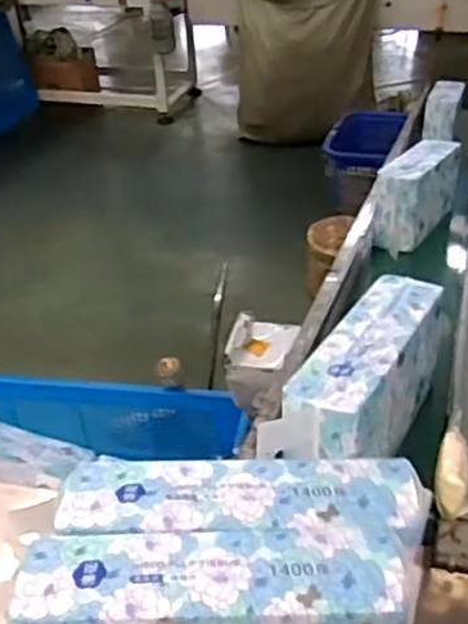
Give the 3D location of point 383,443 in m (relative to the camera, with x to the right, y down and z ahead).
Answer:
(0.176, 0.154, 0.860)

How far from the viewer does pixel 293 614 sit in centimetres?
61.7

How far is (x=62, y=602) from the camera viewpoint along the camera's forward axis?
63.7 cm

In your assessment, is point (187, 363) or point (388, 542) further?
point (187, 363)

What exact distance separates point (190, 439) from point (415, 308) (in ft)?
2.95

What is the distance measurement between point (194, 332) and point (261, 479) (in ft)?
5.45

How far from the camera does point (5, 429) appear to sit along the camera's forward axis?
1.67m

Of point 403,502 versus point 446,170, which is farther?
point 446,170

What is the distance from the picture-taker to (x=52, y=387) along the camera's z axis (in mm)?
1776

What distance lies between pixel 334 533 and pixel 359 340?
261mm

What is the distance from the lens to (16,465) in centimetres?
159.9

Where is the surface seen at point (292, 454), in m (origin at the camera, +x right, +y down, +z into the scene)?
(0.062, 0.150, 0.773)

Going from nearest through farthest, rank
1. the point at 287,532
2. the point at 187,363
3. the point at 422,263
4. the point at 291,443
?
the point at 287,532, the point at 291,443, the point at 422,263, the point at 187,363

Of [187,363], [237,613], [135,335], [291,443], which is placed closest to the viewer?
[237,613]

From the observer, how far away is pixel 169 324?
2524 mm

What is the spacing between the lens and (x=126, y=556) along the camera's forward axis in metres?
0.67

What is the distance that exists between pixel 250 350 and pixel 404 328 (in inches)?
14.74

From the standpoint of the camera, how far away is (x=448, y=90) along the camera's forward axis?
7.568ft

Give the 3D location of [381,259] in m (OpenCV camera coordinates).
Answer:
(0.309, -0.110, 1.537)

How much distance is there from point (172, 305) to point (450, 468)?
196.2 cm

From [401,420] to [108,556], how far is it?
41.6 cm

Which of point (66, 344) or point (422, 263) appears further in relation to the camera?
point (66, 344)

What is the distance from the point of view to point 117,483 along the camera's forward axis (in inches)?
29.42
